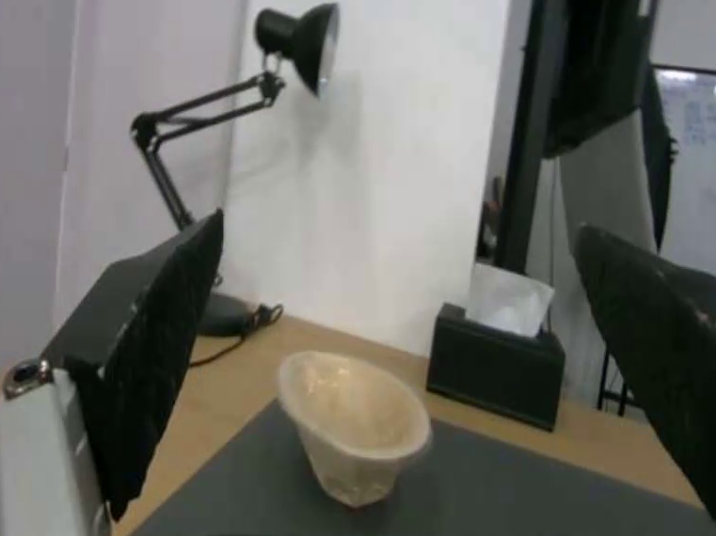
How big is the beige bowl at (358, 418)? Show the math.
Real size ~ 17.1 cm
Edge pixels: (327, 353), (392, 486)
Apparent size = sqrt((392 - 327)**2 + (486 - 353)**2) = 148 px
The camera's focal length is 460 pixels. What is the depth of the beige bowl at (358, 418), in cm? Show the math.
Depth = focal length * real size / apparent size = 460 * 17.1 / 148 = 53.1 cm
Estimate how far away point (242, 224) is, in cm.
98.4
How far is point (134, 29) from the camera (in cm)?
100.1
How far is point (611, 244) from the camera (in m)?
0.115
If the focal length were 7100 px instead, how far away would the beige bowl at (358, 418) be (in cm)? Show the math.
Depth = focal length * real size / apparent size = 7100 * 17.1 / 148 = 820.3 cm
